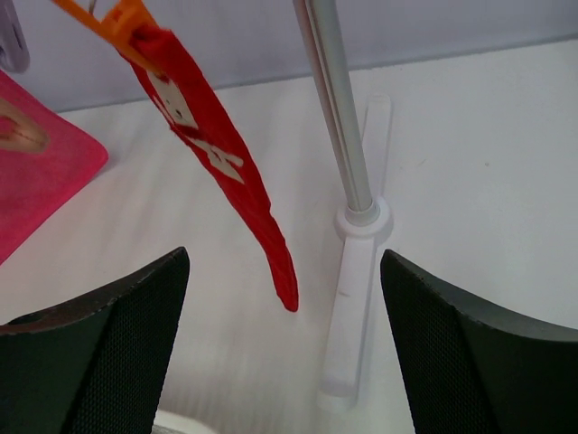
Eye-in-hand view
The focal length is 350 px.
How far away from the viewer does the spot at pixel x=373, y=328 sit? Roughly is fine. 0.32 m
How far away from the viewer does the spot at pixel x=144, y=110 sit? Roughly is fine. 0.62 m
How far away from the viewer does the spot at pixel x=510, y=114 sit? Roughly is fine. 0.42 m
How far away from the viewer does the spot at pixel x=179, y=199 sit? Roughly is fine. 0.48 m
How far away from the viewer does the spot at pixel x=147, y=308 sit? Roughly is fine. 0.11 m
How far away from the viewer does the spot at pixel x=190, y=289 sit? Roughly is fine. 0.40 m
